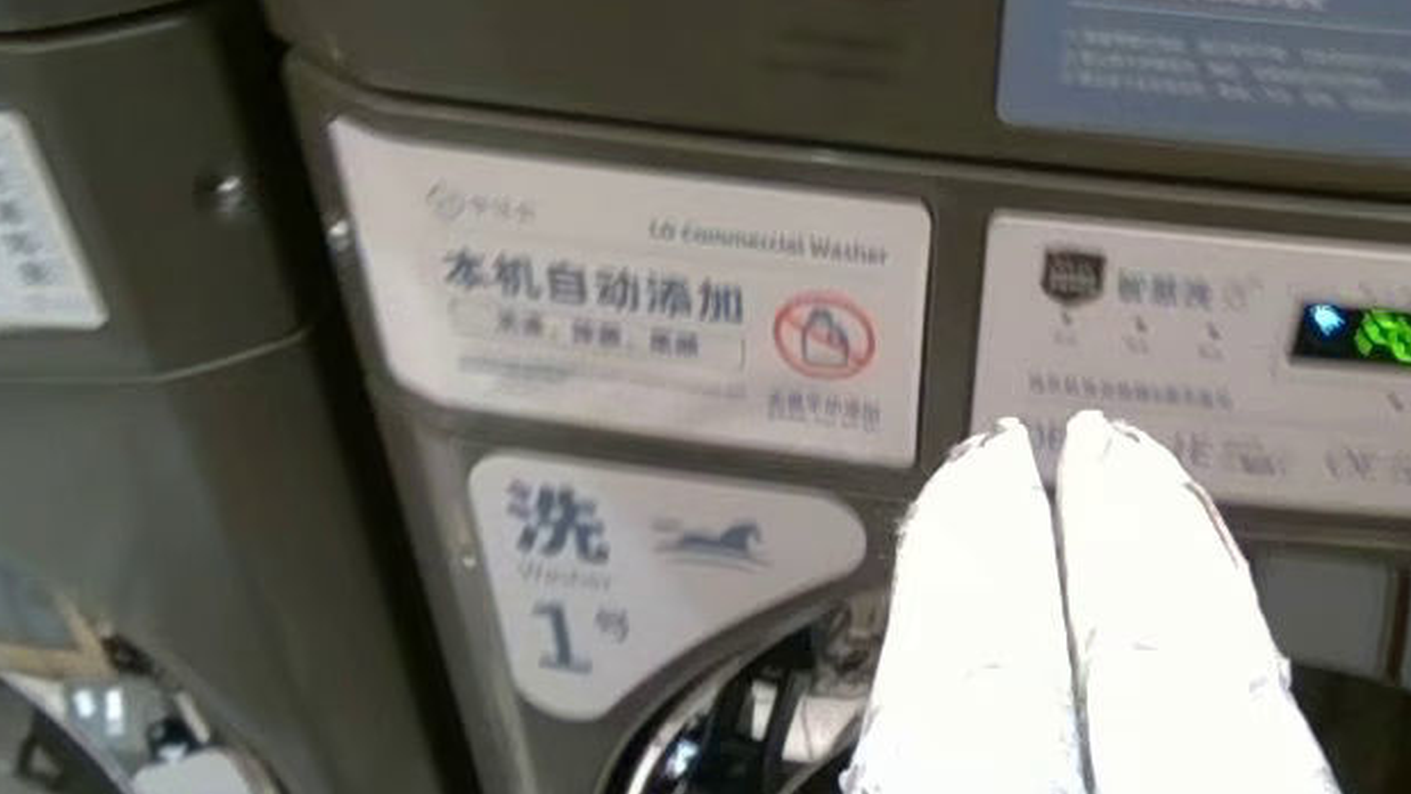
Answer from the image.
Operator: Length of the label at x=641, y=302, in inches? Round it. Say it as you would aloud.
Robot: seven inches
Operator: Guess how far the label at x=641, y=302 is from the lens. Use inches. Round it. Say it as you would aloud.
Robot: nineteen inches
